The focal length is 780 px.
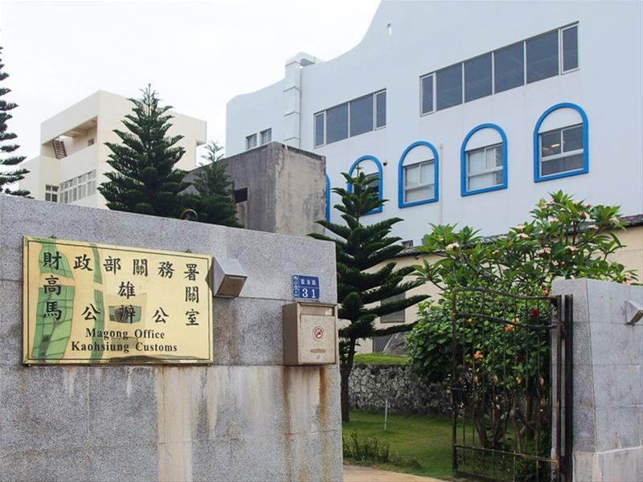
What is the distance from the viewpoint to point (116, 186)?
54.5 ft

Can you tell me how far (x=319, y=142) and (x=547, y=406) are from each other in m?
17.1

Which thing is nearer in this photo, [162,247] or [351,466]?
[162,247]

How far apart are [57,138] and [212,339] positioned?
34.2 m

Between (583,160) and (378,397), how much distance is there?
24.5 feet

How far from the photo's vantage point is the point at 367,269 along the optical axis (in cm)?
1475

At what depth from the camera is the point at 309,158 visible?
20156 millimetres

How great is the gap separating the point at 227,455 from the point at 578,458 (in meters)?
3.21

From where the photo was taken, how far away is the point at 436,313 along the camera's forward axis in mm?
8539

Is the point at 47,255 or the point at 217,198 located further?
the point at 217,198

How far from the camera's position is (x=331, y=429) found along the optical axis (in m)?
5.34

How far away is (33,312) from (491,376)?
4576 mm

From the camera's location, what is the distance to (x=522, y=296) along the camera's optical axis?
263 inches

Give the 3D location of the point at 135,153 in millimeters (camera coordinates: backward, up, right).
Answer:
(-16484, 1851, -3950)

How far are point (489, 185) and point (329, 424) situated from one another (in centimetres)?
1425

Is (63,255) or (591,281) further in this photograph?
(591,281)

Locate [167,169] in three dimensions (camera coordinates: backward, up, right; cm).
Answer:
(-1670, 153, -331)

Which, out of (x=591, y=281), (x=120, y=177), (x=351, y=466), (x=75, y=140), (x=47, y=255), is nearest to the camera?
(x=47, y=255)

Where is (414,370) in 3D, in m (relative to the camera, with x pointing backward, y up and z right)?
(-8.73, -1.46, 1.04)

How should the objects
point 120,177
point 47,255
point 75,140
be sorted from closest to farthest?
point 47,255
point 120,177
point 75,140

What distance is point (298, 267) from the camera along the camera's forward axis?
211 inches

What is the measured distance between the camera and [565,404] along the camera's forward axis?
648cm

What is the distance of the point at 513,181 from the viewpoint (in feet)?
59.3
